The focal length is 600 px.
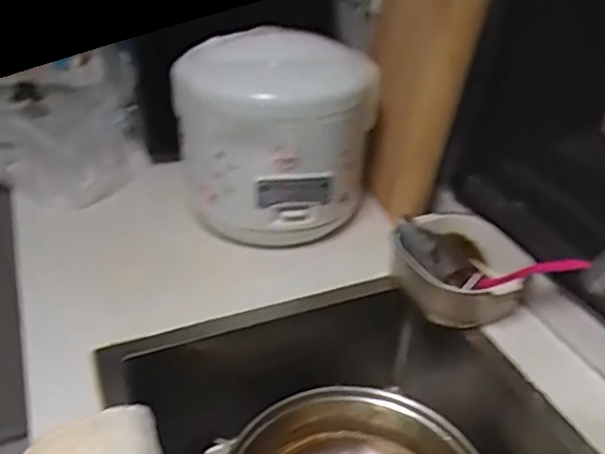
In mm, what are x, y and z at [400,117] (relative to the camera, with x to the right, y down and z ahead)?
(139, -155, 849)

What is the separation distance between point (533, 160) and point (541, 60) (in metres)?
0.127

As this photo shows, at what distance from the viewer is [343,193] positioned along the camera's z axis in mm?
814

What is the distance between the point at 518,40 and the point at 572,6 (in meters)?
0.070

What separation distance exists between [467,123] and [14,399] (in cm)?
126.5

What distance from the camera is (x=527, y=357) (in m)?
0.692

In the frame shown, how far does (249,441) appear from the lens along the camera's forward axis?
2.290 feet

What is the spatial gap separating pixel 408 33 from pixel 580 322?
0.428 metres

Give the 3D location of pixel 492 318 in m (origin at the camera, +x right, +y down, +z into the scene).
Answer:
(0.224, 0.109, 0.709)

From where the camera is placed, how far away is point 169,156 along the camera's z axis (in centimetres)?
97.4

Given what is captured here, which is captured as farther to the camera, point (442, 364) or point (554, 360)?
point (442, 364)

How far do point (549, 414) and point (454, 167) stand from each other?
350mm

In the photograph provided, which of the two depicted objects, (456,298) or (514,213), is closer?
(456,298)

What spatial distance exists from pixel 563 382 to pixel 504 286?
0.119 m

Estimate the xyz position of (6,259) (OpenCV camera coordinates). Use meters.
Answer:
(-0.533, 0.058, 1.084)

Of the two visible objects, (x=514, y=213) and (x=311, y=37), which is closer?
(x=514, y=213)

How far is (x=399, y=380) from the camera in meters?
0.846

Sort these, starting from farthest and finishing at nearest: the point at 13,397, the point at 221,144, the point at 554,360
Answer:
the point at 13,397 > the point at 221,144 > the point at 554,360

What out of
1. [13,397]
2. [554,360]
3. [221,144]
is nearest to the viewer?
[554,360]

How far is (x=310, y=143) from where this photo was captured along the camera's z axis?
2.291 ft

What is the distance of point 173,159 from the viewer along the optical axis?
3.265 ft

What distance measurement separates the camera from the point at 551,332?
698 mm

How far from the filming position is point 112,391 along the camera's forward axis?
0.706 meters
